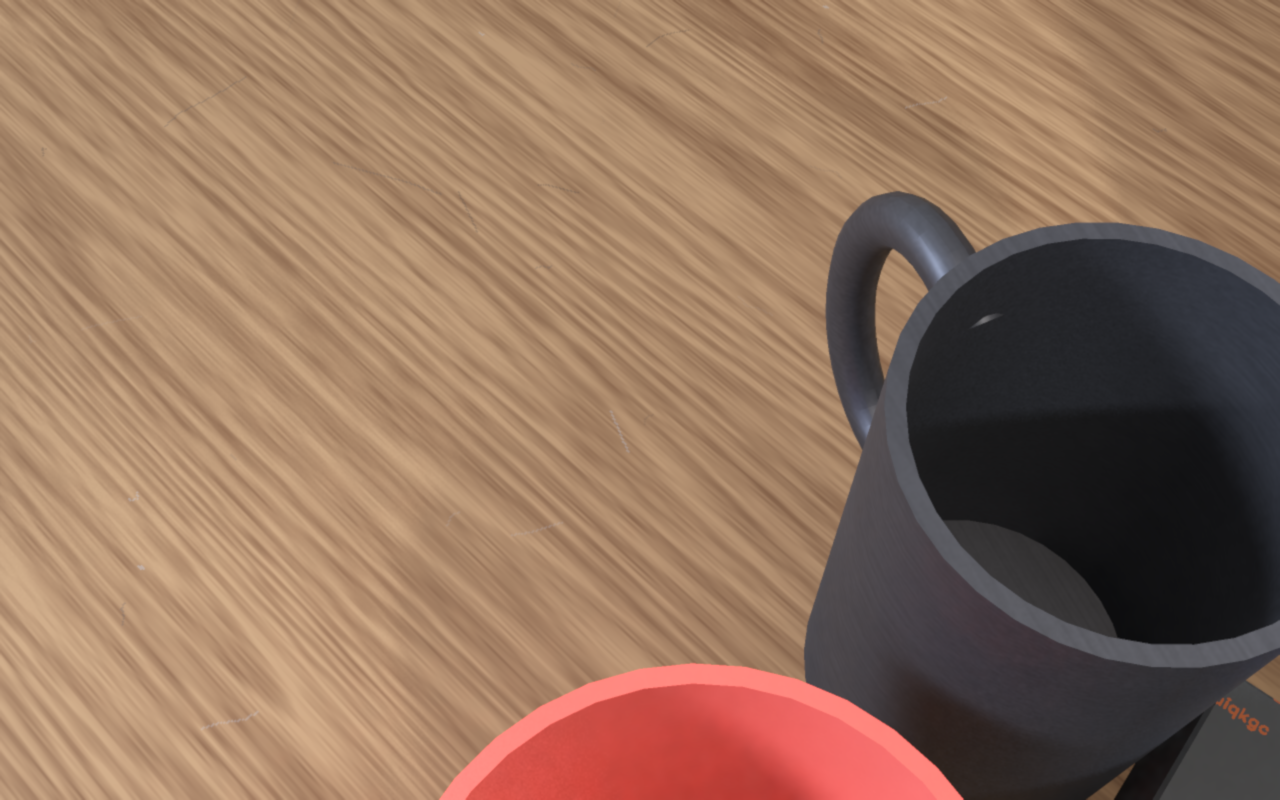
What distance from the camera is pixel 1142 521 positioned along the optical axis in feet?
0.85

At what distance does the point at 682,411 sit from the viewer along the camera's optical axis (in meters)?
0.32

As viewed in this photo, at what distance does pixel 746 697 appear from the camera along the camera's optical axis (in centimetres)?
20.2

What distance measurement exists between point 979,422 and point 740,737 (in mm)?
81

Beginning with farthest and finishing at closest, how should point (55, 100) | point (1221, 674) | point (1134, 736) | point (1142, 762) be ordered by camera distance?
1. point (55, 100)
2. point (1142, 762)
3. point (1134, 736)
4. point (1221, 674)

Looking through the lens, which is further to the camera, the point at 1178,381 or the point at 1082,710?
the point at 1178,381

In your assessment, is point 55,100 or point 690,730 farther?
point 55,100

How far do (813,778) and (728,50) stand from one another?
21.7 centimetres

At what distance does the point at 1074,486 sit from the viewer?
0.27m

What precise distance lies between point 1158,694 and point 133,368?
239 mm

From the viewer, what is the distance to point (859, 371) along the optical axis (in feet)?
0.91

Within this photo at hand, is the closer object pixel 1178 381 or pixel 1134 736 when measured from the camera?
pixel 1134 736

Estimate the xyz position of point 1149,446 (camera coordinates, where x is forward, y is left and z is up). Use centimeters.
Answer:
(24.5, -9.1, -0.8)

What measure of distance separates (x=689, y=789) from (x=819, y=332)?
0.13 m

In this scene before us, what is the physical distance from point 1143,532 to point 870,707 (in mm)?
66

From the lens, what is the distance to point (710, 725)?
0.692ft

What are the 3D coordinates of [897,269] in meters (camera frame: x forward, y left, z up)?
(0.335, -0.063, 0.032)

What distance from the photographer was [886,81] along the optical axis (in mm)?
363

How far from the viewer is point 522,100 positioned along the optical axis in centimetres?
36.0

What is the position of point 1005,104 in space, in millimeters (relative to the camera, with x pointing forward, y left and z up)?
(359, -96, 78)

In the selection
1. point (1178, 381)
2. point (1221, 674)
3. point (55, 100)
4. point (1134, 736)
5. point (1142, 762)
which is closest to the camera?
point (1221, 674)

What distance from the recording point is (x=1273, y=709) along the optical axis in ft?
0.80

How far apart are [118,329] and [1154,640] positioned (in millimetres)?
242
